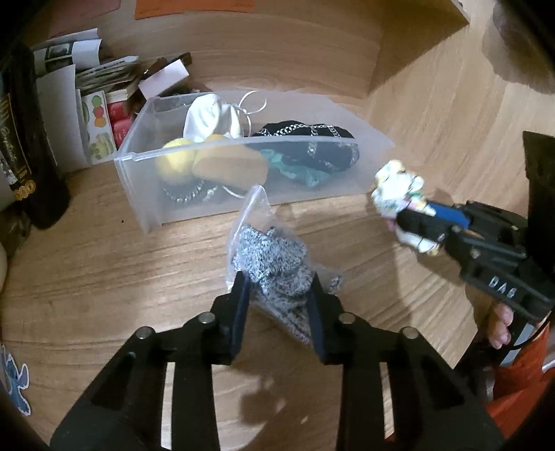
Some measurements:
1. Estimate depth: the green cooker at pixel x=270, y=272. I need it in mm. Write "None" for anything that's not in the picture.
None
2. Give me the range from the camera to point x=349, y=330. I need it in mm.
About 70 mm from the camera.
